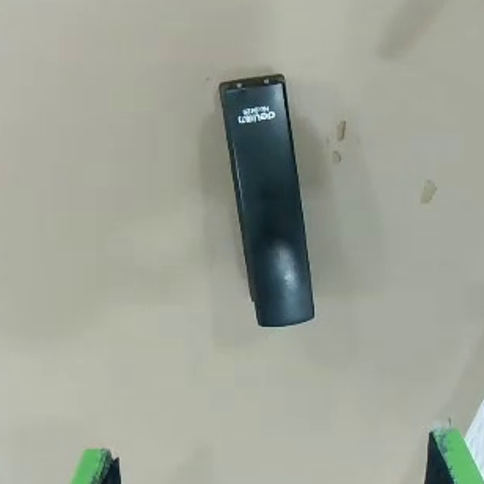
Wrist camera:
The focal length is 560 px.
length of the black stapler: 11.7 cm
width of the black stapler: 2.8 cm
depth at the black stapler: 25.0 cm
